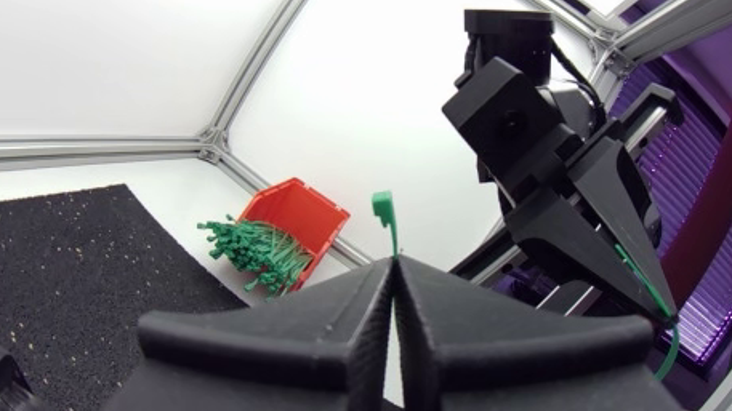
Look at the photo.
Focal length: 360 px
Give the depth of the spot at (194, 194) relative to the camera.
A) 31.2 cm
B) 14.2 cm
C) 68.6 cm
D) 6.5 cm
C)
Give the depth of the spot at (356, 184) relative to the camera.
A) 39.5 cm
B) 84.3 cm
B)
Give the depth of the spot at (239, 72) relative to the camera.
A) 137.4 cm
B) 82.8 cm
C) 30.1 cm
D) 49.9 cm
B)
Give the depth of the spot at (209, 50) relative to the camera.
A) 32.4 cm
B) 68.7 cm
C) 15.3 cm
B)
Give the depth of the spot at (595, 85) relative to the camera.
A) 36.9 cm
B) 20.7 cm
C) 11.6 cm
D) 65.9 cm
D)
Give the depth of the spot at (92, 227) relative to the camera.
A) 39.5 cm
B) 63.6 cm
A)
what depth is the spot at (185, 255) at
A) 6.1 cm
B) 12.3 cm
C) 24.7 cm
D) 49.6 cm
D)
